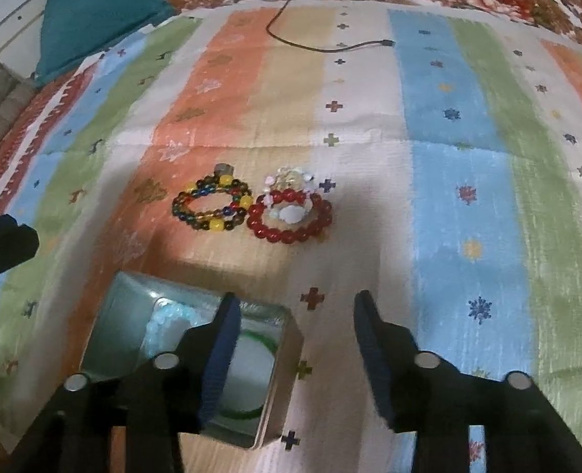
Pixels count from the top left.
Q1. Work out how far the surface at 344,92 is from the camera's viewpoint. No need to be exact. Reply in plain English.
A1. About 37 centimetres.

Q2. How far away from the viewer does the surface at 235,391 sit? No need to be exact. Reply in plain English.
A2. Depth: 22 centimetres.

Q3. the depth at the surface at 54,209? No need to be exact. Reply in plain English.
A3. That's 35 centimetres.

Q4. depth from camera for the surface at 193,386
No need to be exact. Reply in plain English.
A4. 7 centimetres.

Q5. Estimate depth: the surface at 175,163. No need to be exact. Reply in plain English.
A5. That's 35 centimetres.

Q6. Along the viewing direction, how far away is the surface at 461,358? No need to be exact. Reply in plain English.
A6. The camera is 21 centimetres from the surface at 461,358.

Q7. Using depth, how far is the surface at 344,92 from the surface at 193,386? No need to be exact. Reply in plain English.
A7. I get 38 centimetres.

